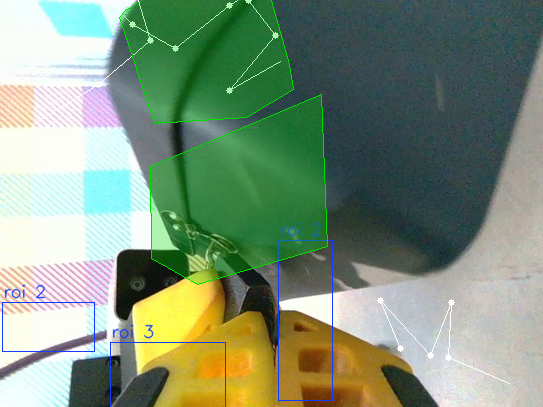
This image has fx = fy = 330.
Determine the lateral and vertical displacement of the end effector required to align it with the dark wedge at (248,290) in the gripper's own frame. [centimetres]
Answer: Left by 0.7 cm and up by 1.0 cm
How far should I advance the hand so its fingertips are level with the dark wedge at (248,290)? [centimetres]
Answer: 0.5 cm
